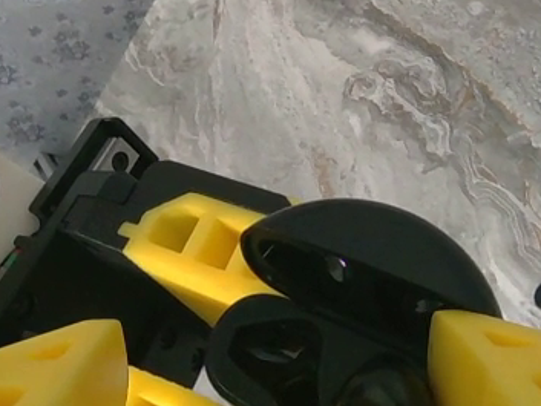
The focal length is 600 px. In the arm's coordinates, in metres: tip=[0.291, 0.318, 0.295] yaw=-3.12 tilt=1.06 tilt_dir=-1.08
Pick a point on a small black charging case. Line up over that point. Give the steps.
Small black charging case: pixel (324, 360)
Spot straight below the gripper: (321, 346)
Offset right in the image ≈ 0.001 m
Offset up in the image ≈ -0.002 m
Image right, in the arm's axes = (cos(yaw), sin(yaw)) = (cos(-3.12), sin(-3.12)) = (-1.000, -0.022)
Image up, in the arm's axes = (-sin(yaw), cos(yaw)) = (0.022, -1.000)
Move = offset right × image right + offset up × image up = 0.001 × (-1.000, -0.022) + (-0.002) × (0.022, -1.000) = (-0.001, 0.002) m
Goal = tip + move = (0.291, 0.318) + (-0.001, 0.002) = (0.290, 0.320) m
Distance to move = √((-0.001)² + 0.002²) = 0.002 m
Lined up before the move (within 0.02 m)? 0.002 < 0.02, so yes
